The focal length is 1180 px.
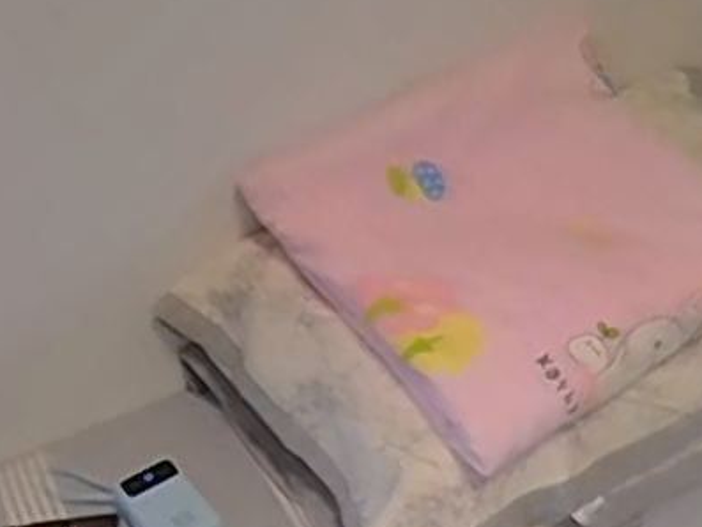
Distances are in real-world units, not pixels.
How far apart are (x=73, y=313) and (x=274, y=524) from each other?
262mm

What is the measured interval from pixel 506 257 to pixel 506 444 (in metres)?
0.17

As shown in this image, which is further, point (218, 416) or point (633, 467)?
point (218, 416)

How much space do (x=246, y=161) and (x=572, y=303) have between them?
325 mm

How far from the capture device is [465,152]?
3.611ft

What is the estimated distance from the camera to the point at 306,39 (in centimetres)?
108.1

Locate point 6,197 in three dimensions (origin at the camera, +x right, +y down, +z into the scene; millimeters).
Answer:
(-266, -51, 924)

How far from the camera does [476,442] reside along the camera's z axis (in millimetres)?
946

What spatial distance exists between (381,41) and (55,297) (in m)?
0.39

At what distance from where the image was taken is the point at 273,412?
1076 millimetres

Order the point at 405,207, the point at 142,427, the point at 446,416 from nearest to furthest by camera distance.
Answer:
the point at 446,416 → the point at 405,207 → the point at 142,427

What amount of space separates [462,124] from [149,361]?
0.38m

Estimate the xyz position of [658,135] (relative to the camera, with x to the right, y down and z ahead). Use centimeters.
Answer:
(29.8, -12.4, 113.2)

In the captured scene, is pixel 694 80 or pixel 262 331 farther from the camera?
pixel 694 80

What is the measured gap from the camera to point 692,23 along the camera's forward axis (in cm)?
131.7

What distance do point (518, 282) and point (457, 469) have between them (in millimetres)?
169

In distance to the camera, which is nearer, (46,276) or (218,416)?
(46,276)

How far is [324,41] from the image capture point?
1097mm

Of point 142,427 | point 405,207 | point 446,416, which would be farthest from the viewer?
point 142,427

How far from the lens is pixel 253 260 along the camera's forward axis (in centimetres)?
108.8

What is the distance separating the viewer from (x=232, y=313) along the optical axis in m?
1.09

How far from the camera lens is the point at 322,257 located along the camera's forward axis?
1.05 m

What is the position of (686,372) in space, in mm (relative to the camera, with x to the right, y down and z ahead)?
(306, 99, 1061)
